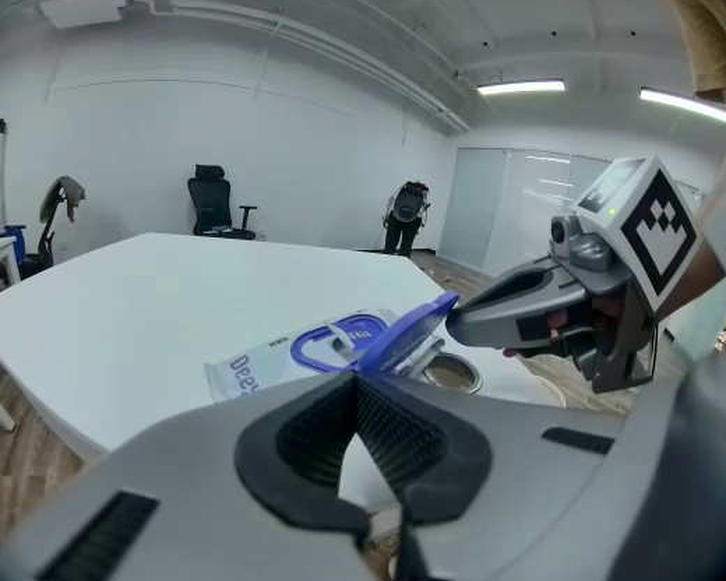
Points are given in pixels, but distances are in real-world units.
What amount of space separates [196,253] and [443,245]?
4.73 m

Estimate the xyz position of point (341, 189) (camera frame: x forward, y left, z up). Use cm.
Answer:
(291.3, 32.0, 151.4)

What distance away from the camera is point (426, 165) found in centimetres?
368.8

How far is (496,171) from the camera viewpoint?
3255 mm

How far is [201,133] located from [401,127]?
3.07 meters

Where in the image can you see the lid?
(408,333)

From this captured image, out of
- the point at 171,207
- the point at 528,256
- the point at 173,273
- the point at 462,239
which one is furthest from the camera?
the point at 462,239

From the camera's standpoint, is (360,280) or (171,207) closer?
(360,280)

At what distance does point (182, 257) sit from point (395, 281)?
49.9cm

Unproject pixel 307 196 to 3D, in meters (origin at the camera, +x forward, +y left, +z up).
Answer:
(2.665, 0.761, 1.297)

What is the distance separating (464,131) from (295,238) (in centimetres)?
413.7

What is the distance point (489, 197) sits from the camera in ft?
11.45

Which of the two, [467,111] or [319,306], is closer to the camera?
[319,306]

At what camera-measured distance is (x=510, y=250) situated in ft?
11.05

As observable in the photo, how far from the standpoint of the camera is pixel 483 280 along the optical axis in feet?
11.29

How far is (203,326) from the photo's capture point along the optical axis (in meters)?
0.22

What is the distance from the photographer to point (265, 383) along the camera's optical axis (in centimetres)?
14.8

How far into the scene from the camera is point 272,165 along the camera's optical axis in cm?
220.7
